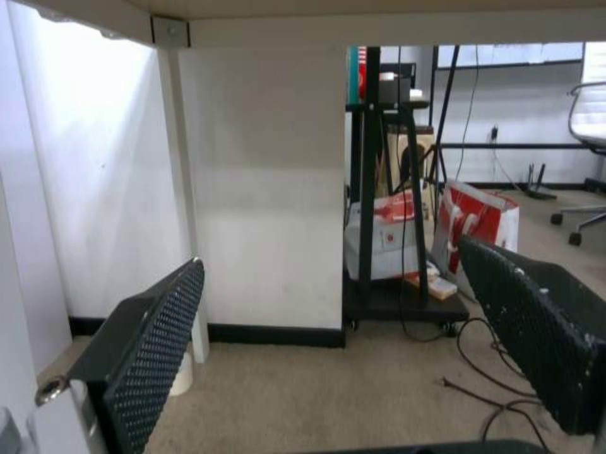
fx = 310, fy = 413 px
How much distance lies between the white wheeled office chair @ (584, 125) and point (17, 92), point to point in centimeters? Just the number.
258.0
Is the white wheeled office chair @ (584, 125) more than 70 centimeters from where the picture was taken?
yes
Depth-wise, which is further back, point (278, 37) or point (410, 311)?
point (410, 311)
